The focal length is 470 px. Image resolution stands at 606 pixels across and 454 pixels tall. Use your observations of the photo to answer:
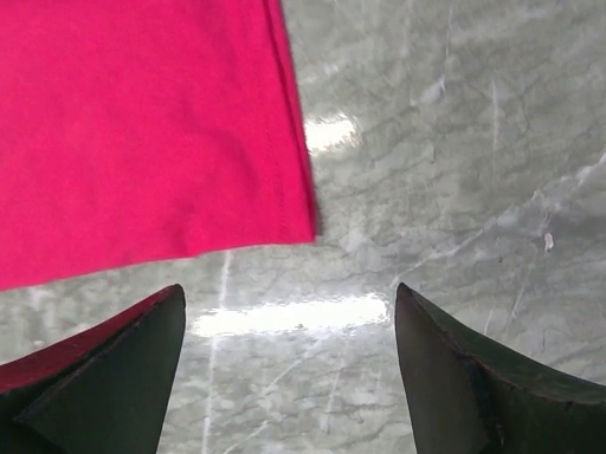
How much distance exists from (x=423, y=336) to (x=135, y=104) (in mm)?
213

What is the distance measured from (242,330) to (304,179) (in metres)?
0.096

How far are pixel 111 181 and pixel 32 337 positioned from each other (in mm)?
143

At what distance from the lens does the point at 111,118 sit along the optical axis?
0.871 ft

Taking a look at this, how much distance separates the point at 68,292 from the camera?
1.007ft

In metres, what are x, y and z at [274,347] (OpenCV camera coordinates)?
(-0.016, 0.068, 0.260)

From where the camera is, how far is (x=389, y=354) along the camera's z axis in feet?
0.779

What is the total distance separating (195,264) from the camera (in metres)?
0.269

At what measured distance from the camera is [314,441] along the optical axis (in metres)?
0.262

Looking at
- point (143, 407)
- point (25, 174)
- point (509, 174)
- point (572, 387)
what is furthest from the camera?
point (25, 174)

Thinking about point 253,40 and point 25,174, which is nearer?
point 253,40

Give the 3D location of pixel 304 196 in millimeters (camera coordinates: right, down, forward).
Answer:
(1, -15, 235)

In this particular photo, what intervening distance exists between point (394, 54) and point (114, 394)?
0.597ft

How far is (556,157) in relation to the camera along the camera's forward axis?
0.647 ft

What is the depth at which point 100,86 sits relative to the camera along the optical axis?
26.4 cm

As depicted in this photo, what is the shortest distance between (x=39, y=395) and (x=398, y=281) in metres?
0.183

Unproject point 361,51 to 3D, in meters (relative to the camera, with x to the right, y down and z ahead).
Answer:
(0.027, -0.081, 0.217)

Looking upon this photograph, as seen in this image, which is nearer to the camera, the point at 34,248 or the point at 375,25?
the point at 375,25

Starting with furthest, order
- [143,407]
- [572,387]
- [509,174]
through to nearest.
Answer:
[509,174] → [143,407] → [572,387]

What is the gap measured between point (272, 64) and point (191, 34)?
48 mm

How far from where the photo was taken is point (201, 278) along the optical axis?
26.9 cm

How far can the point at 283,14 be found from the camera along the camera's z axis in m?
0.226

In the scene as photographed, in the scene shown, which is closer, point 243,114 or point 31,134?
point 243,114
